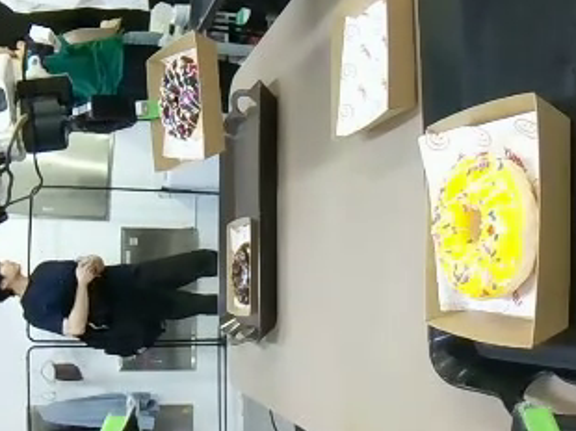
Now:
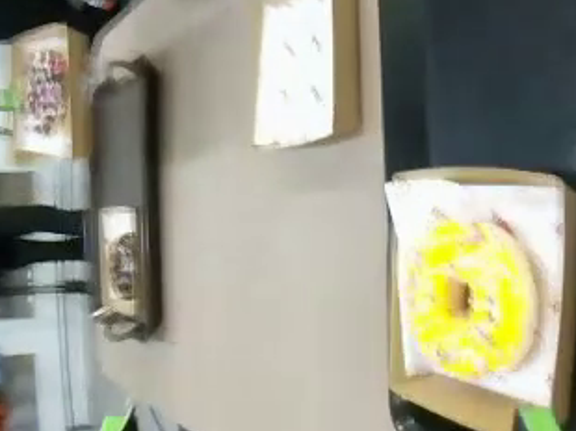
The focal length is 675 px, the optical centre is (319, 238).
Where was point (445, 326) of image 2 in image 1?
[460, 250]
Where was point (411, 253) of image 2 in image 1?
[437, 192]
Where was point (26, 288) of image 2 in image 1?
[189, 341]
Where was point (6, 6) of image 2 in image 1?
hidden
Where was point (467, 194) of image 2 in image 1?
[481, 134]
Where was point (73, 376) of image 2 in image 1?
[225, 426]
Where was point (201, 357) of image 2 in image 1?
[302, 348]
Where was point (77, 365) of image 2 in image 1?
[230, 415]
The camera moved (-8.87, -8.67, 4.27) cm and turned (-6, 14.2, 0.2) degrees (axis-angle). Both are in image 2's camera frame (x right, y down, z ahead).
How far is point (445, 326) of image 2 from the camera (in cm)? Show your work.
In image 1: (460, 250)
Lens distortion: small
Without the rotation = (460, 250) rotated by (6, -14.2, -0.2) degrees = (291, 179)
Disparity in x = 291 - 445 = -154 px
Pixels from centre = 291 - 319 = -28 px
Depth = (focal length × move right - pixels from centre × move ahead) / disparity = (675 × (-8.87) - (-28) × 4.27) / (-154) = (-5987.25 - (-119.56)) / (-154) = -5867.69 / (-154) = 38.1 cm
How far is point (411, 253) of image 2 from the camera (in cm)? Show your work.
In image 1: (437, 192)
Lens distortion: small
Without the rotation = (437, 192) rotated by (6, -14.2, -0.2) degrees = (268, 121)
Disparity in x = 268 - 411 = -143 px
Pixels from centre = 268 - 319 = -51 px
Depth = (focal length × move right - pixels from centre × move ahead) / disparity = (675 × (-8.87) - (-51) × 4.27) / (-143) = (-5987.25 - (-217.77)) / (-143) = -5769.48 / (-143) = 40.3 cm
